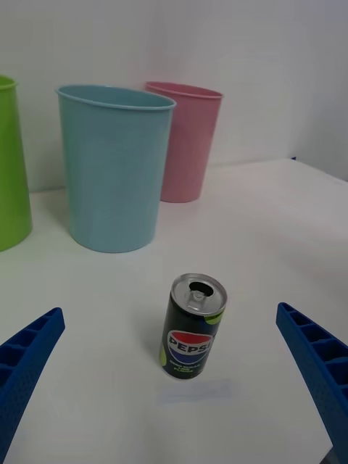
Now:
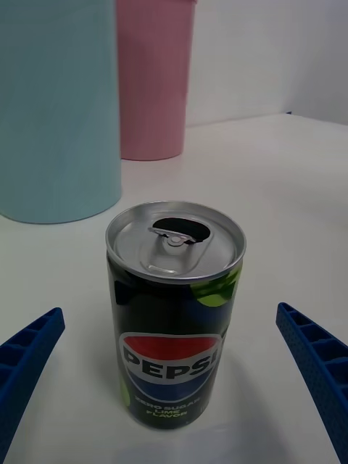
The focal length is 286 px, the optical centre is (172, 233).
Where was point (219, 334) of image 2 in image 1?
[212, 335]
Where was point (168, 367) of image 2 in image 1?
[189, 347]
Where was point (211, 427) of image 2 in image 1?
[203, 381]
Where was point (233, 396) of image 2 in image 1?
[215, 369]
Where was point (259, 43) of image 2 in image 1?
[273, 105]
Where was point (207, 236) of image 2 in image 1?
[212, 293]
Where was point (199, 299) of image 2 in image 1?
[206, 321]
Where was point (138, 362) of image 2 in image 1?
[176, 343]
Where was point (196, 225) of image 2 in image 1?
[208, 287]
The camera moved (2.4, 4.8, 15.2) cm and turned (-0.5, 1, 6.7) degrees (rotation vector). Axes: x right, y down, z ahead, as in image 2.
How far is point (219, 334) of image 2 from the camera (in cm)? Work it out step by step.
In image 1: (212, 335)
Lens distortion: small
Corrected for the turn = (212, 335) rotated by (0.5, -1, -6.7) degrees = (218, 327)
Parallax in y = 327 - 334 = -7 px, too small to triangulate
Depth by eye ≈ 11.2 cm
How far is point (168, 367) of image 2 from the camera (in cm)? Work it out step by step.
In image 1: (189, 347)
Lens distortion: small
Corrected for the turn = (189, 347) rotated by (0.5, -1, -6.7) degrees = (197, 342)
Parallax in x = 197 - 168 = 29 px
Pixels from centre = 197 - 172 = 25 px
Depth = (focal length * move right - pixels from centre * move ahead) / parallax = (286 * 2.4 - 25 * 15.2) / 29 = (686.4 - 380) / 29 = 306.4 / 29 = 10.6 cm
